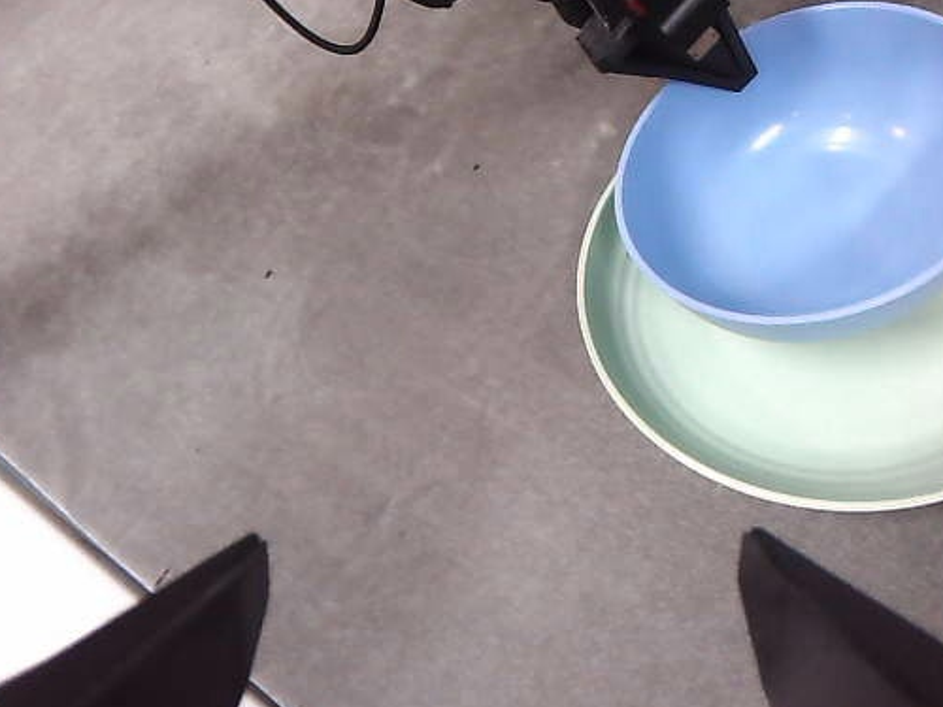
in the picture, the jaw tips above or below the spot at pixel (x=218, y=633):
above
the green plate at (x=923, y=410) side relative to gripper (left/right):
right
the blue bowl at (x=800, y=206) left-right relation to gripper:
right
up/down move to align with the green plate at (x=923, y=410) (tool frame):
6.1 cm down
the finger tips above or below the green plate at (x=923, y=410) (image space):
below
